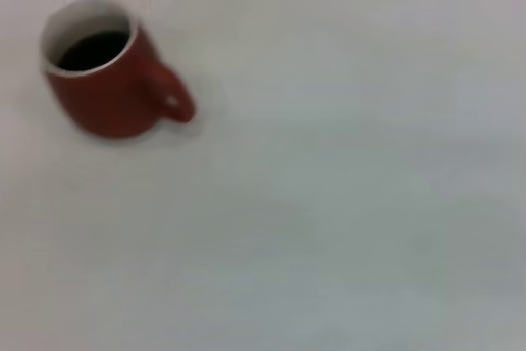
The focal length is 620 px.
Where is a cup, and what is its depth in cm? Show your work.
Position in the image: (107, 83)
Opposite edges: (64, 108), (153, 45)
Apparent size = √((153 - 64)² + (108 - 45)²) = 109 px
True size ≈ 9.3 cm
Distance from the camera = focal length × true size / apparent size = 620 × 9.3 / 109 = 52.9 cm
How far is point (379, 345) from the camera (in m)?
0.48
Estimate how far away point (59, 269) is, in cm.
51.6
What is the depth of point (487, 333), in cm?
48.7
